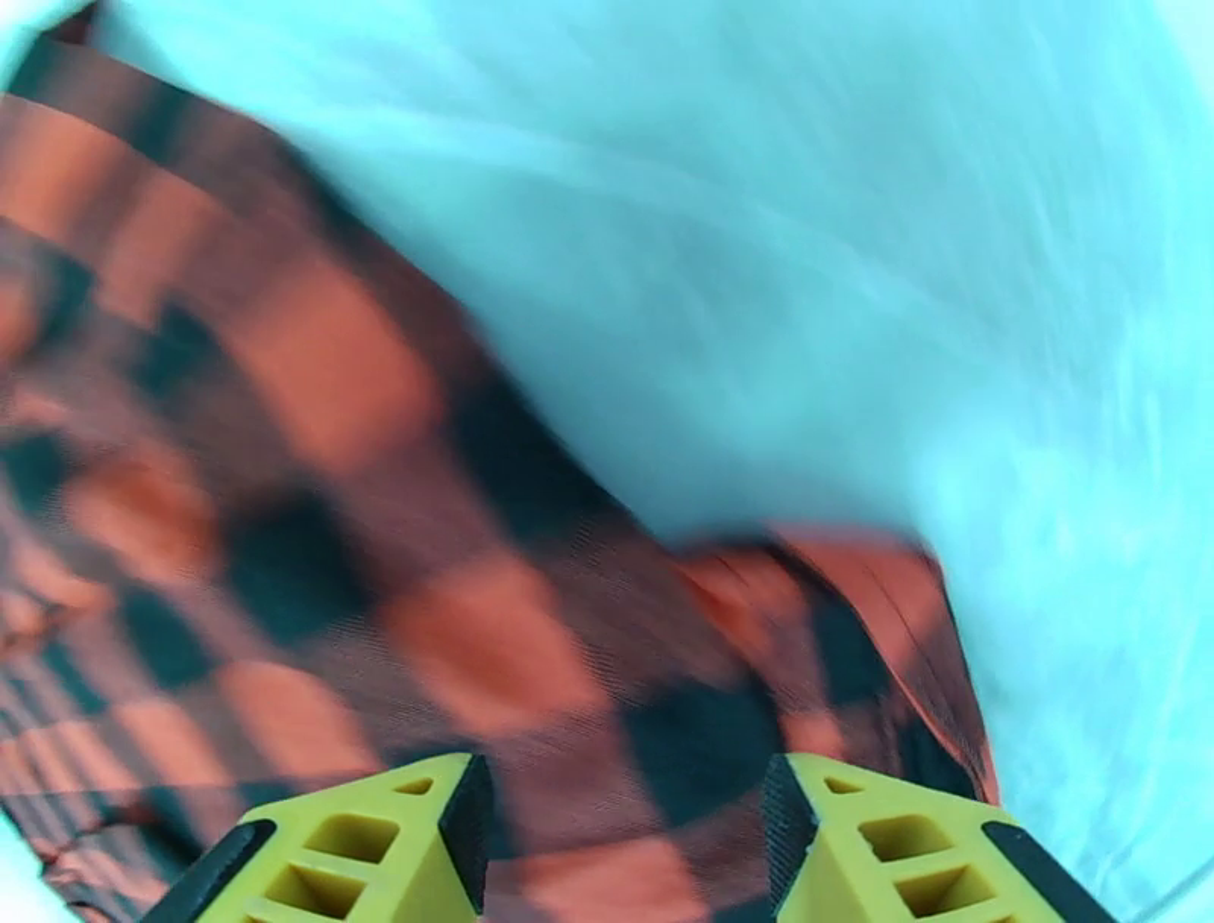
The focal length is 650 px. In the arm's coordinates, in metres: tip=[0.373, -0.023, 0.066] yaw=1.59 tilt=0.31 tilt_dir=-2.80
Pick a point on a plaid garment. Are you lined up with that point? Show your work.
Plaid garment: pixel (305, 559)
Where the gripper would land: (659, 645)
Error right in the image ≈ -0.092 m
Error up in the image ≈ 0.015 m
Image right, in the arm's axes = (cos(yaw), sin(yaw)) = (cos(1.59), sin(1.59)) = (-0.019, 1.000)
Image up, in the arm's axes = (-sin(yaw), cos(yaw)) = (-1.000, -0.019)
Move = error right · image right + error up · image up = -0.092 · (-0.019, 1.000) + 0.015 · (-1.000, -0.019) = (-0.013, -0.092) m
New position = tip + move = (0.373, -0.023) + (-0.013, -0.092) = (0.360, -0.115) m
Distance to move = √((-0.013)² + (-0.092)²) = 0.093 m
Lined up (within 0.02 m)? 0.093 ≥ 0.02, so no
